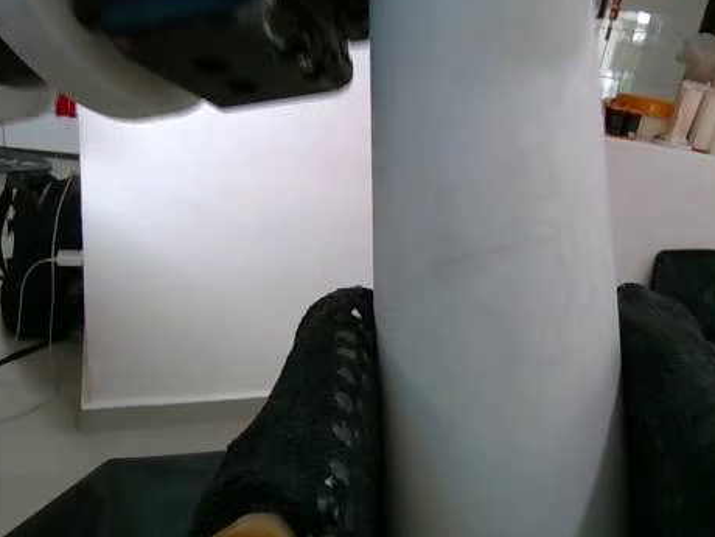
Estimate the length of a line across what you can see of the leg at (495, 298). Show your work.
Real span ≈ 3.1 cm
Endpoints: (375, 301), (616, 296)
Span in the image = sqrt((616 - 375)^2 + (301 - 296)^2) = 241 px
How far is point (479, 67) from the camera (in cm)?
7.8
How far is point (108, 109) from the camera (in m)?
0.11
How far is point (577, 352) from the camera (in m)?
0.07
